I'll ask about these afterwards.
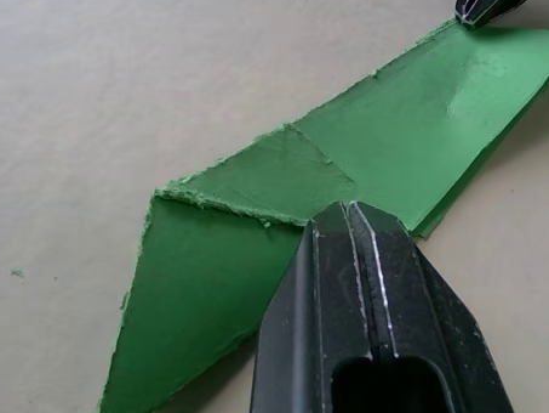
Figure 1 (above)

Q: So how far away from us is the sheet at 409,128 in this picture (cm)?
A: 11.8
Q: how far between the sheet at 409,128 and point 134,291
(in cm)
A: 7.5
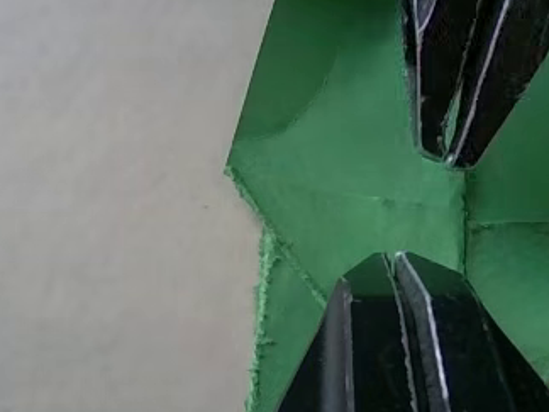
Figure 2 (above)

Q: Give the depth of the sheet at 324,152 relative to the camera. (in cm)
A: 11.6
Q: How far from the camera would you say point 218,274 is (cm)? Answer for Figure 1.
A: 9.2
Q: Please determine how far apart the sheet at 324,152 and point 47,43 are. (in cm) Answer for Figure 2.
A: 6.3
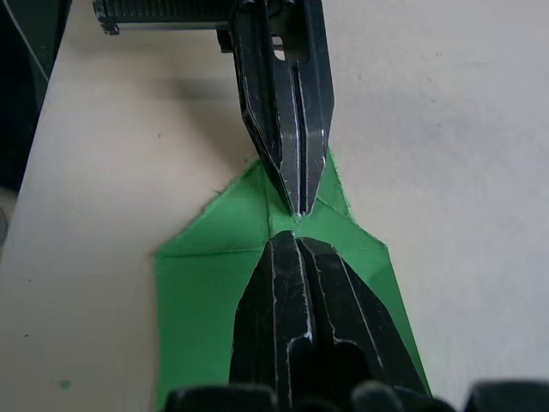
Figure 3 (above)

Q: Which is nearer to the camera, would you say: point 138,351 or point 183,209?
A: point 138,351
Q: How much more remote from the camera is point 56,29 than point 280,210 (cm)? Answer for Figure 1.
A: 3.3
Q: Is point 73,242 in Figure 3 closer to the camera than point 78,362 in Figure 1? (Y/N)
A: N
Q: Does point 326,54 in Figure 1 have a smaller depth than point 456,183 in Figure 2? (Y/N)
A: N
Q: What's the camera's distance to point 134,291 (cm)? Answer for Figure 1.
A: 9.0
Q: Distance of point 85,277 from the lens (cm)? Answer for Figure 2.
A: 10.9
